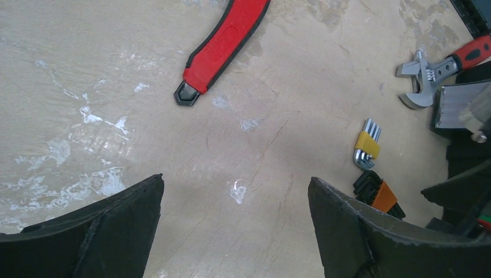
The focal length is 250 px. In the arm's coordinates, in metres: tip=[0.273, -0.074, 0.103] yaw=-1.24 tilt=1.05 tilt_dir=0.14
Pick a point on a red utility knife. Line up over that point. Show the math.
Red utility knife: pixel (210, 59)
Spot straight below the gripper: (208, 183)
Offset right in the image ~ -0.006 m
Offset up in the image ~ 0.112 m
Image right, in the arm's axes = (cos(yaw), sin(yaw)) = (cos(-1.24), sin(-1.24)) = (0.325, -0.946)
Image up, in the arm's axes = (-sin(yaw), cos(yaw)) = (0.946, 0.325)
Move = offset right * image right + offset up * image up = -0.006 * (0.325, -0.946) + 0.112 * (0.946, 0.325) = (0.104, 0.042) m
Target = tip + move = (0.273, -0.074) + (0.104, 0.042) = (0.377, -0.032) m
Distance to move = sqrt(0.104**2 + 0.042**2) = 0.112 m
Lined up already (within 0.02 m)? 0.112 >= 0.02, so no
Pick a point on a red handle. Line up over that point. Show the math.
Red handle: pixel (473, 53)
Spot straight below the gripper: (208, 183)
Offset right in the image ~ 0.388 m
Offset up in the image ~ 0.197 m
Image right, in the arm's axes = (cos(yaw), sin(yaw)) = (cos(-1.24), sin(-1.24)) = (0.325, -0.946)
Image up, in the arm's axes = (-sin(yaw), cos(yaw)) = (0.946, 0.325)
Move = offset right * image right + offset up * image up = 0.388 * (0.325, -0.946) + 0.197 * (0.946, 0.325) = (0.312, -0.303) m
Target = tip + move = (0.273, -0.074) + (0.312, -0.303) = (0.585, -0.377) m
Distance to move = sqrt(0.312**2 + (-0.303)**2) = 0.435 m
Lined up already (within 0.02 m)? 0.435 >= 0.02, so no
